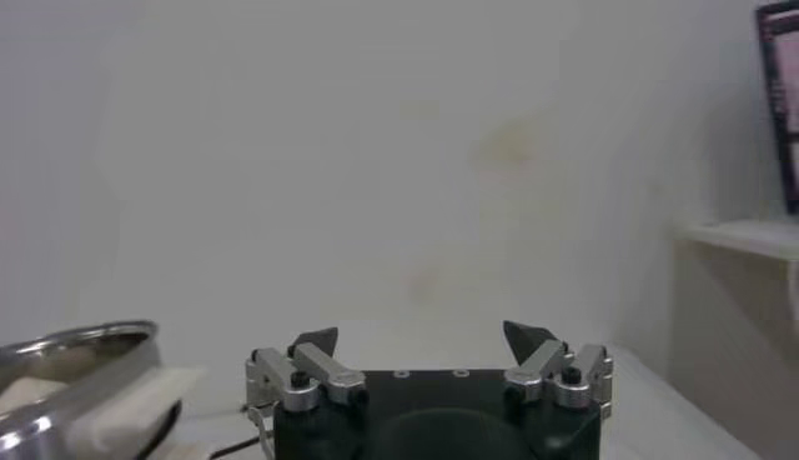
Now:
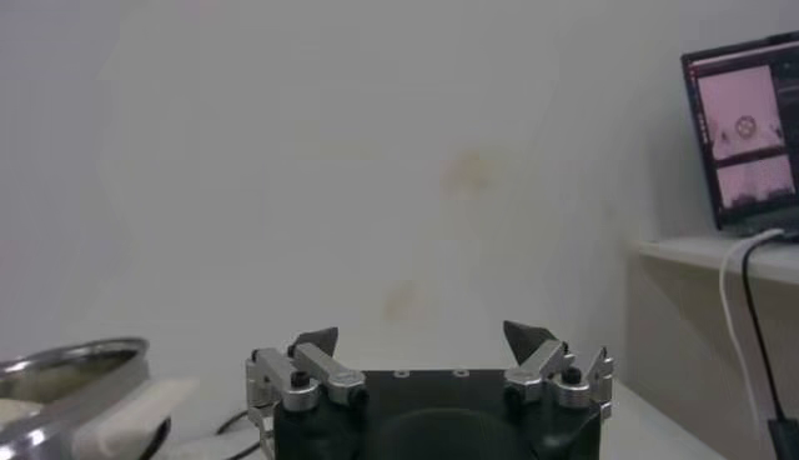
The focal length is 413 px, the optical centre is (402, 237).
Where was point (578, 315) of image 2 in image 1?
[618, 304]
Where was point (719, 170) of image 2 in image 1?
[794, 145]
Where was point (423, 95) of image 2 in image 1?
[452, 64]
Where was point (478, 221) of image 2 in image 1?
[510, 202]
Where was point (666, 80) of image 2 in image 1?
[733, 40]
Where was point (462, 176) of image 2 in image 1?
[493, 153]
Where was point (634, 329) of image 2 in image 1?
[681, 320]
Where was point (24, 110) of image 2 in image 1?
[48, 87]
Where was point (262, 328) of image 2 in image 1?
[284, 309]
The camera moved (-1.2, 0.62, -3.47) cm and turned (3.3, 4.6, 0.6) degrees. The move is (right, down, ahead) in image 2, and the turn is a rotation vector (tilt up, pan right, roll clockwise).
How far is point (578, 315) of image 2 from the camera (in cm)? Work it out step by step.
In image 1: (618, 304)
Lens distortion: small
With the camera's turn undone = (618, 304) rotated by (-3.3, -4.6, -0.6) degrees = (580, 324)
Disparity in y = 324 − 315 = 9 px, too small to triangulate
Depth ≈ 67.8 cm
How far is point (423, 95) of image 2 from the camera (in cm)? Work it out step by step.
In image 1: (452, 64)
Lens distortion: small
With the camera's turn undone = (452, 64) rotated by (-3.3, -4.6, -0.6) degrees = (416, 92)
Disparity in x = 416 − 423 = -7 px, too small to triangulate
Depth ≈ 63.1 cm
